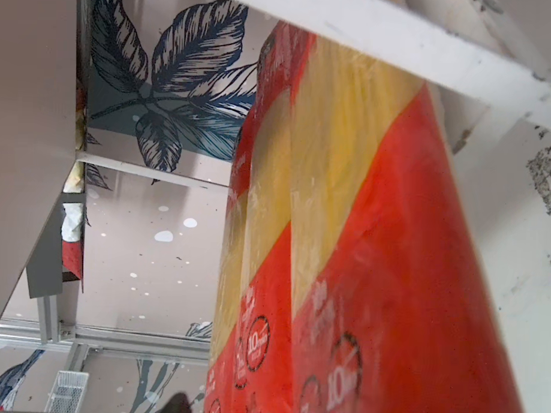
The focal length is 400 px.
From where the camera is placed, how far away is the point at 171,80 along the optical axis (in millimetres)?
529

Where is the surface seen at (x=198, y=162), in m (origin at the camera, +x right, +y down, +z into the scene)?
(-0.112, -0.064, 0.625)

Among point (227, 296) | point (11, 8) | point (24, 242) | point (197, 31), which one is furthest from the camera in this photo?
point (197, 31)

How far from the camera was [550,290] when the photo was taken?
0.799 feet

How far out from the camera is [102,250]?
0.782 meters

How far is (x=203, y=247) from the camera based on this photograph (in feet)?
2.533

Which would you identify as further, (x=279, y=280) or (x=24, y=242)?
(x=24, y=242)

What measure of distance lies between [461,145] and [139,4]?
45.0 cm

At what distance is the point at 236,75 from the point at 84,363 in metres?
0.725

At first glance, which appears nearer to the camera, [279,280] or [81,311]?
[279,280]

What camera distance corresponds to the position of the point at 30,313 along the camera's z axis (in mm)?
898

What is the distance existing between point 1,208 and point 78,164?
0.562 ft

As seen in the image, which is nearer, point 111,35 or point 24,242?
point 24,242

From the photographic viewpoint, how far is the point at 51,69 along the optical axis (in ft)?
0.901

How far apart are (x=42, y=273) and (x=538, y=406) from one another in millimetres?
522

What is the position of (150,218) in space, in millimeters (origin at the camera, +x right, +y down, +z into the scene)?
(-206, 17, 720)

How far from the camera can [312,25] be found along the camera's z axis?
0.277 ft

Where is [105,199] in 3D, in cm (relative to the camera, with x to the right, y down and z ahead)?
(-26.9, -1.3, 69.2)

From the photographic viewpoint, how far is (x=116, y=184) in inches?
26.21

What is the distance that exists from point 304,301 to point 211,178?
1.799ft

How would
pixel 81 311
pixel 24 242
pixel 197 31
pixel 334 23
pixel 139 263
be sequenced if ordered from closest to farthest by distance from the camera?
1. pixel 334 23
2. pixel 24 242
3. pixel 197 31
4. pixel 139 263
5. pixel 81 311

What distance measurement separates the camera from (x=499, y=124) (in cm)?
10.6
